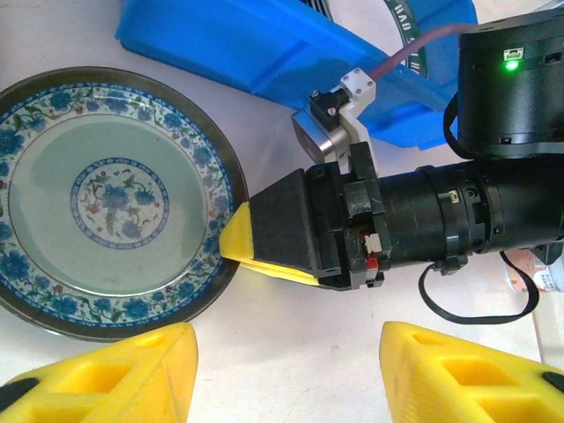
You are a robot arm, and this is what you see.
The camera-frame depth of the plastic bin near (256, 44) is 22.0 cm.
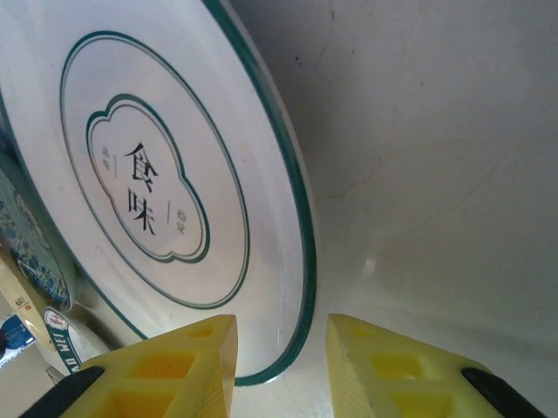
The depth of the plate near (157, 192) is 13.8 cm.
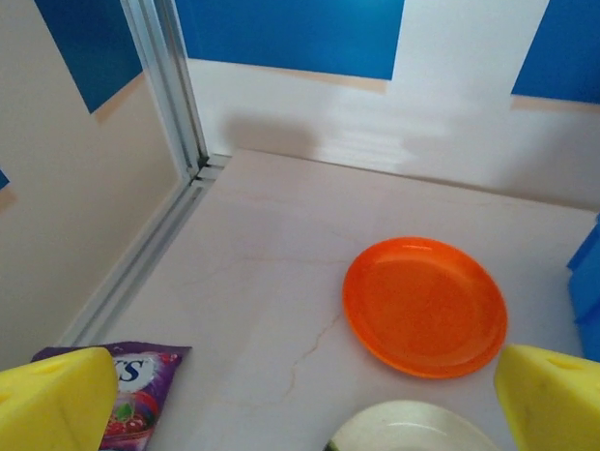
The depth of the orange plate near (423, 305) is 36.9 cm.
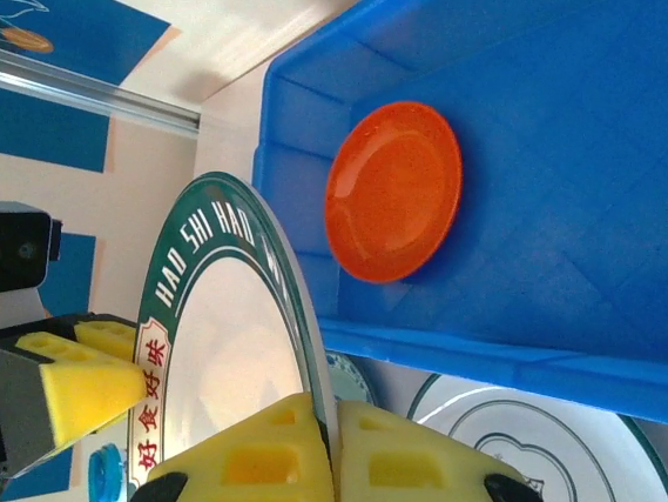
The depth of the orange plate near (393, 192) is 39.3 cm.
